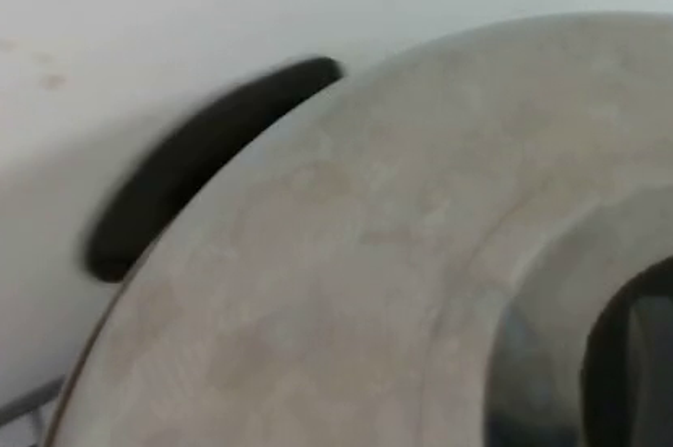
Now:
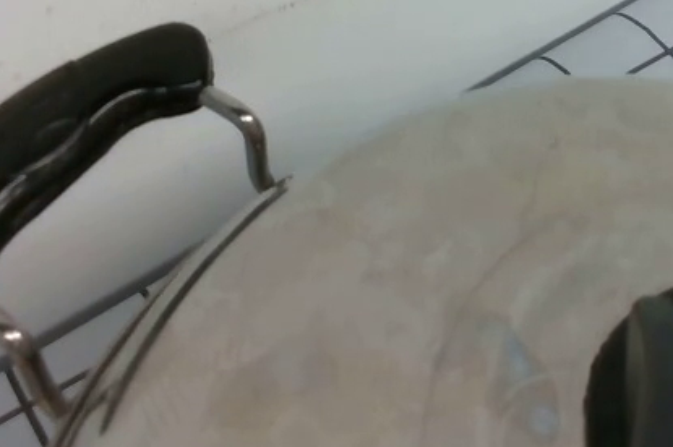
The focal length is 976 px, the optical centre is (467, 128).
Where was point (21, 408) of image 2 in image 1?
hidden
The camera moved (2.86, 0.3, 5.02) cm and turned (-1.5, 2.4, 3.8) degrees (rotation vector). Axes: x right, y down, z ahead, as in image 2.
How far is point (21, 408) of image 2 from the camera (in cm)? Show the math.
Match in image 1: hidden, so can't triangulate
Estimated depth ≈ 34.2 cm
